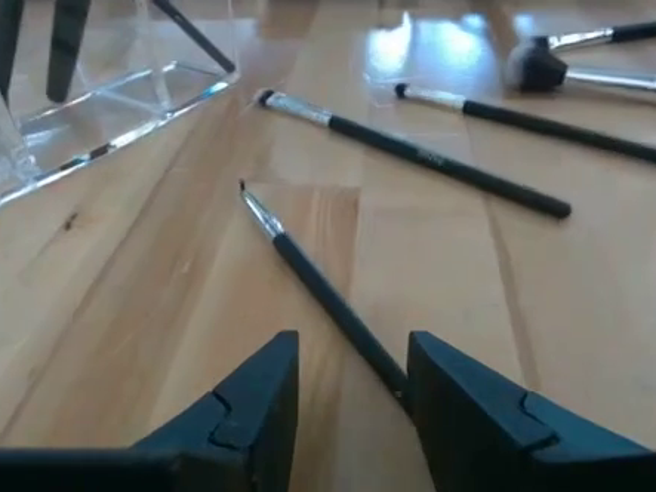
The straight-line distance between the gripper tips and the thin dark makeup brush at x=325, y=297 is 1 in.
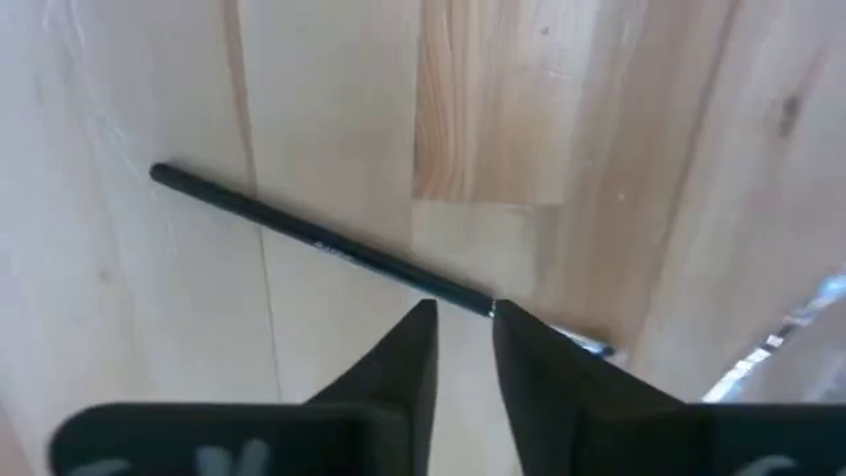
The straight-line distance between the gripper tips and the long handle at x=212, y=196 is 3 in.
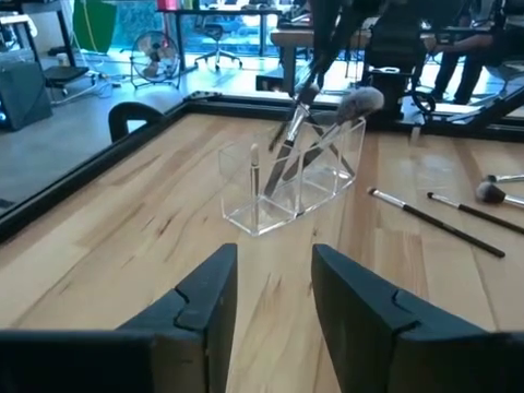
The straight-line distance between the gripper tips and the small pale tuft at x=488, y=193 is 16 in.
